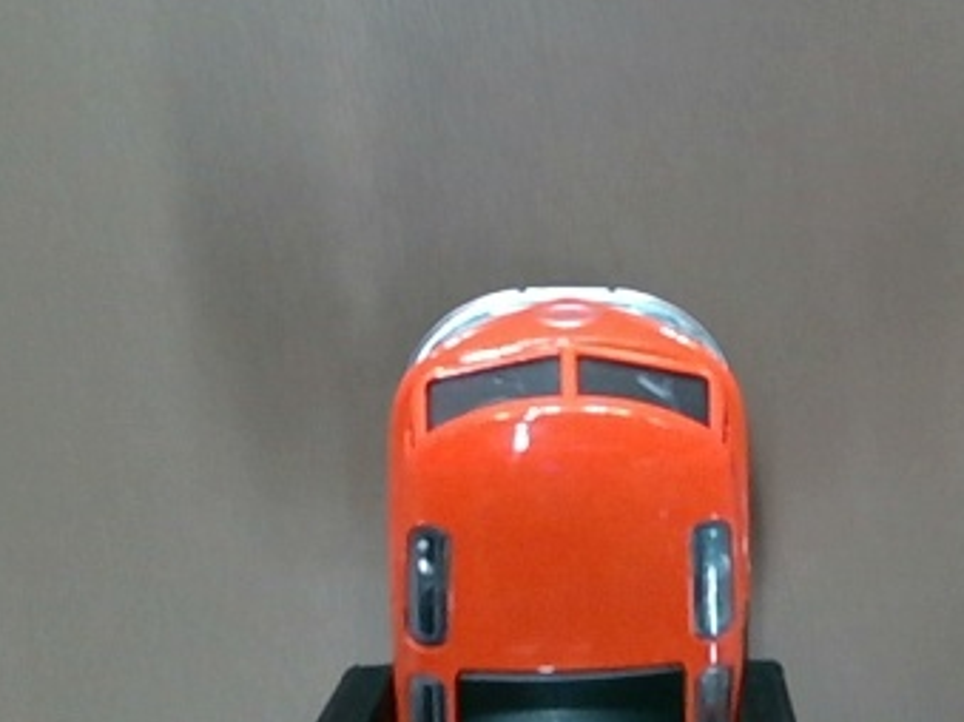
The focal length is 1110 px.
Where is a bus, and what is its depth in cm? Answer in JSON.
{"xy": [572, 550], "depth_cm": 13.0}
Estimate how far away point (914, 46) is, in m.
0.180
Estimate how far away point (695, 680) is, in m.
0.132
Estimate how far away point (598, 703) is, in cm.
12.9
